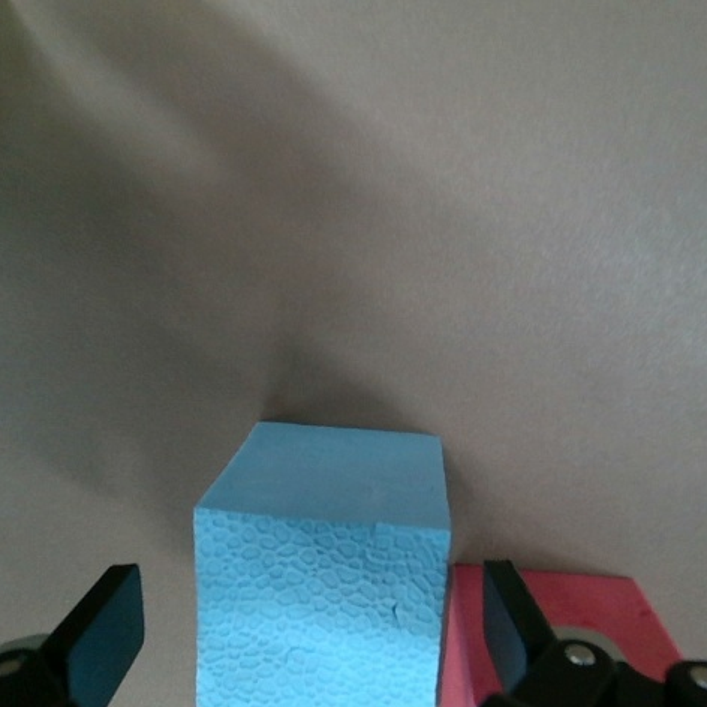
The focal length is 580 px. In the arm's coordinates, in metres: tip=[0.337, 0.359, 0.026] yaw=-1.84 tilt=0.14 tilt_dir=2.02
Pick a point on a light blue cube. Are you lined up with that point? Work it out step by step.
Light blue cube: pixel (325, 575)
Spot straight below the gripper: (313, 572)
Offset right in the image ≈ 0.008 m
Offset up in the image ≈ 0.023 m
Image right, in the arm's axes = (cos(yaw), sin(yaw)) = (cos(-1.84), sin(-1.84)) = (-0.266, -0.964)
Image up, in the arm's axes = (-sin(yaw), cos(yaw)) = (0.964, -0.266)
Move = offset right × image right + offset up × image up = 0.008 × (-0.266, -0.964) + 0.023 × (0.964, -0.266) = (0.020, -0.014) m
Goal = tip + move = (0.337, 0.359) + (0.020, -0.014) = (0.357, 0.345) m
Distance to move = √(0.020² + (-0.014)²) = 0.024 m
Lined up (within 0.02 m)? 0.024 ≥ 0.02, so no
